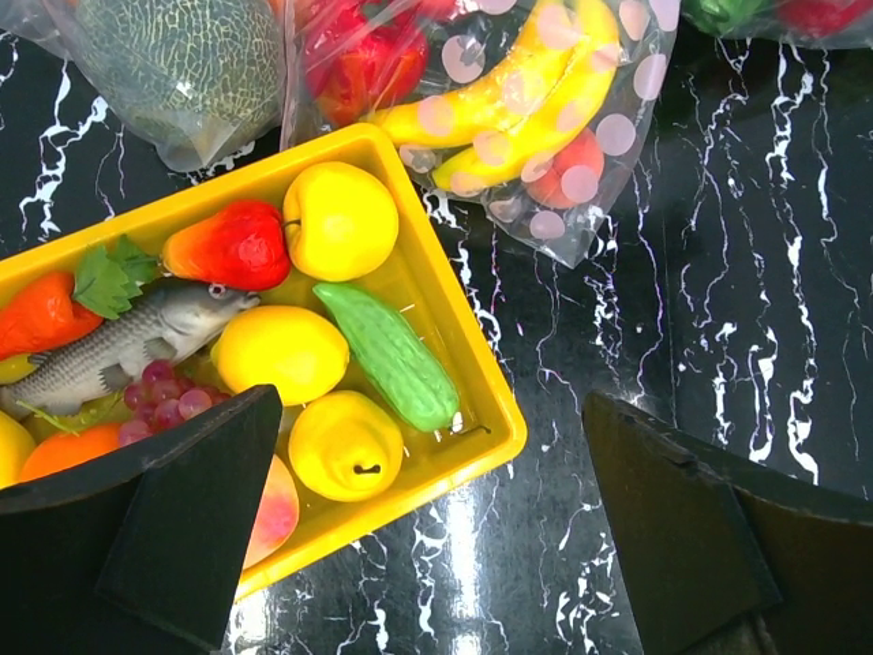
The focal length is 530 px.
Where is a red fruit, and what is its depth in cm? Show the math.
Pixel: (583, 153)
Edge pixels: (543, 204), (599, 150)
Span in the image = √((599 − 543)² + (204 − 150)²) = 78 px
True span ≈ 5.3 cm
Depth = focal length × true span / span in the image = 530 × 5.3 / 78 = 36.0 cm
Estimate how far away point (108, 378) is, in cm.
33.8
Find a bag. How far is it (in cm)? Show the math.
Pixel: (513, 105)
Edge pixels: (299, 97), (644, 135)
Span in the image = √((644 − 299)² + (135 − 97)²) = 347 px
True span ≈ 23.1 cm
Depth = focal length × true span / span in the image = 530 × 23.1 / 347 = 35.3 cm
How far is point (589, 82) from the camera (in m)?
0.320
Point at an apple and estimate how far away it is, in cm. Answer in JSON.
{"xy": [277, 517], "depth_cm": 31.5}
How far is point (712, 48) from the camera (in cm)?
47.9
